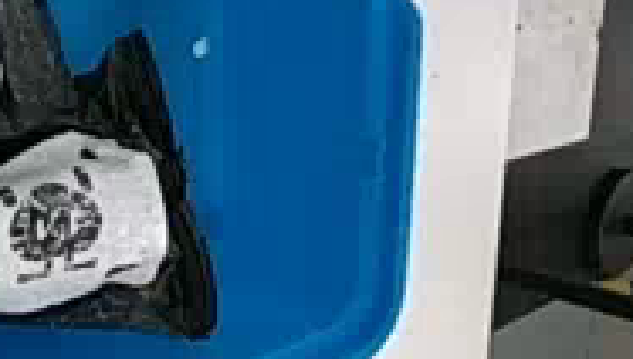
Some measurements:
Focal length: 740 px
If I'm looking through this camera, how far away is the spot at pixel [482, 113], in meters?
0.416
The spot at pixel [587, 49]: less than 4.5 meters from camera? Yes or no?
yes
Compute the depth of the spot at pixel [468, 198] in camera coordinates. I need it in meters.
0.421
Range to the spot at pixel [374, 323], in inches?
10.2
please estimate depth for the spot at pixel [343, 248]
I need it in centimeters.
26.2
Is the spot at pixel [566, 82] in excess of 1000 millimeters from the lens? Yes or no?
yes
